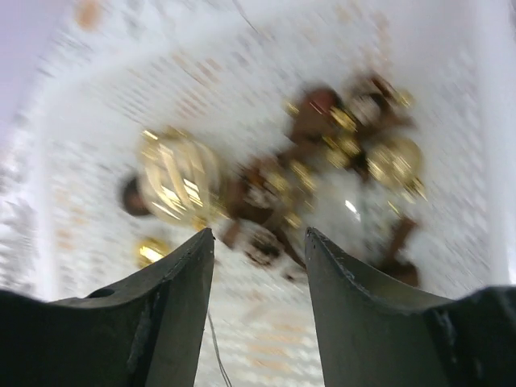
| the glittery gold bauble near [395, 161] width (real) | 3.6 cm |
